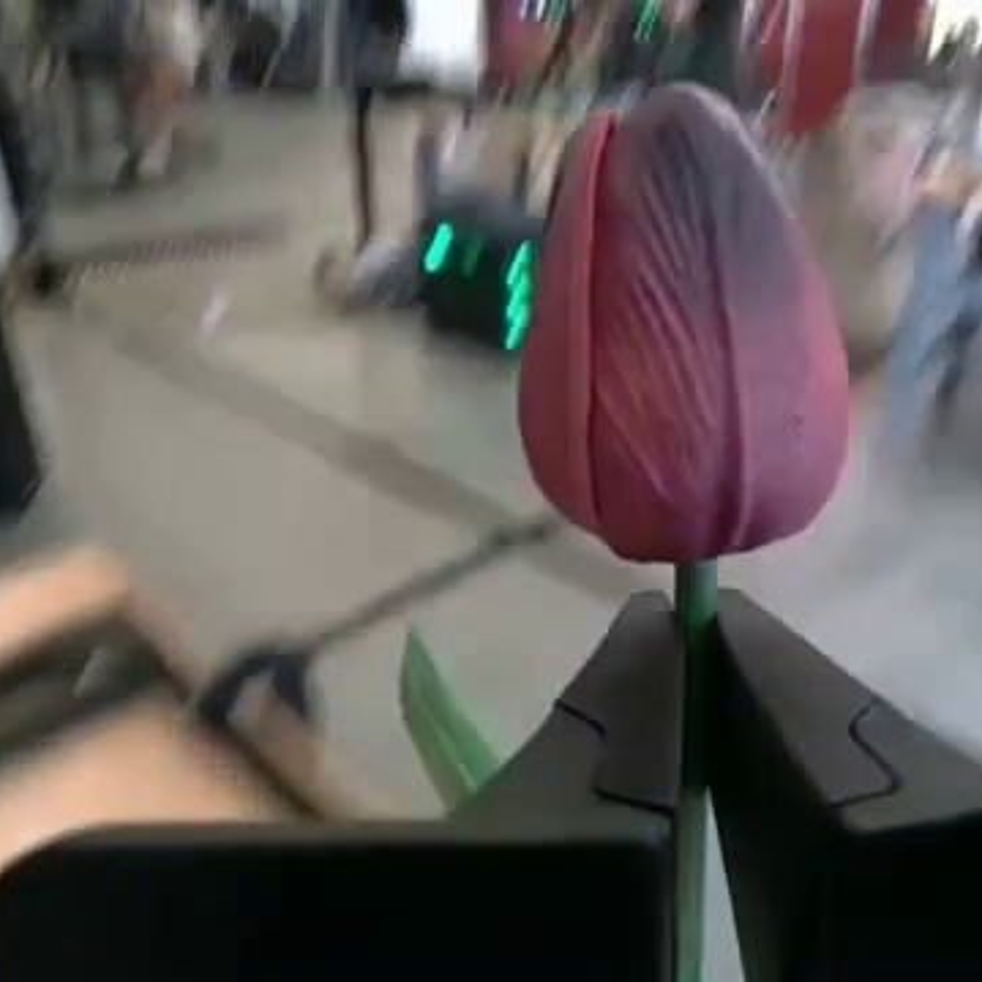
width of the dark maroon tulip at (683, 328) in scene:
0.032 m
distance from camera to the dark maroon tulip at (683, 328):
0.086 m
